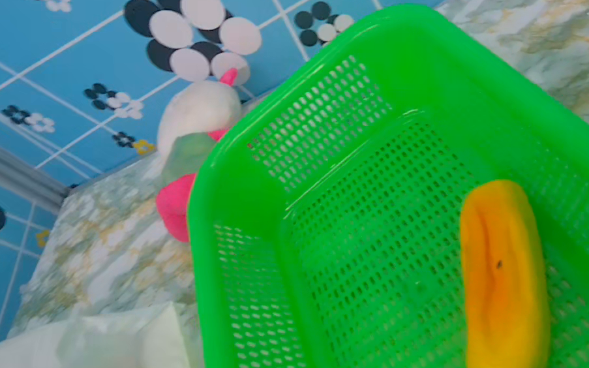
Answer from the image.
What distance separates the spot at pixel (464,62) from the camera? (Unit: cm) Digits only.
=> 29.0
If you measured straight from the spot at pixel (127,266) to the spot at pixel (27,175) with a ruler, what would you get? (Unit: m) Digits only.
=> 0.371
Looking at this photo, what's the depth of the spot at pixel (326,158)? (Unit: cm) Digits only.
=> 44.2
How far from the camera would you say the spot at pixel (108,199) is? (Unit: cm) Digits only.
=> 71.3
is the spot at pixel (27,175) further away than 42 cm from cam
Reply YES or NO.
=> YES
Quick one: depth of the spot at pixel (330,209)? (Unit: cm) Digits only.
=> 42.6
